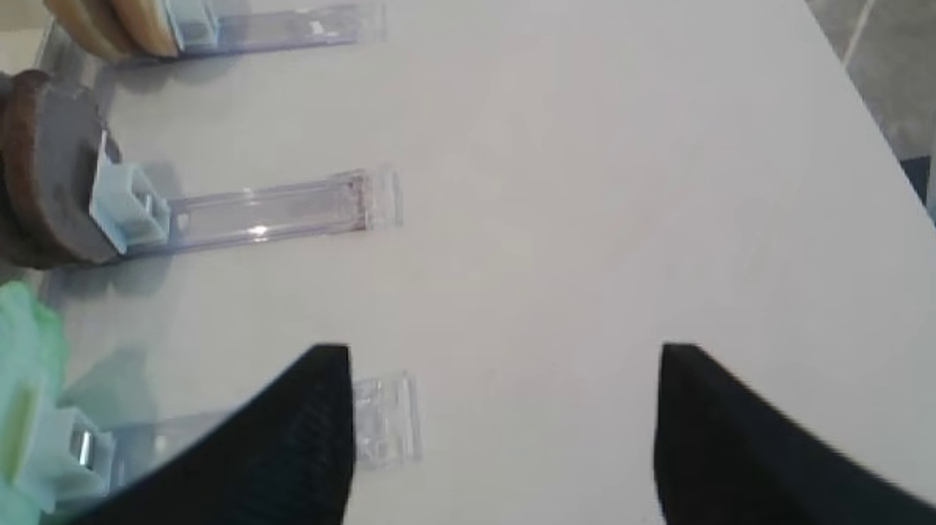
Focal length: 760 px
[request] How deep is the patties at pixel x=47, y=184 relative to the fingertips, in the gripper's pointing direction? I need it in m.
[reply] 0.208m
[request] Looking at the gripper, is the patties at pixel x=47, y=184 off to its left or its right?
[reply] left
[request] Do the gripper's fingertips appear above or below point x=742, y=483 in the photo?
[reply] above
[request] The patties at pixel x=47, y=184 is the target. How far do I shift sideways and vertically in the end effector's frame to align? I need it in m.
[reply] left: 0.192m, down: 0.031m
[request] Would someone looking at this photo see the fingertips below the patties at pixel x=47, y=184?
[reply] yes
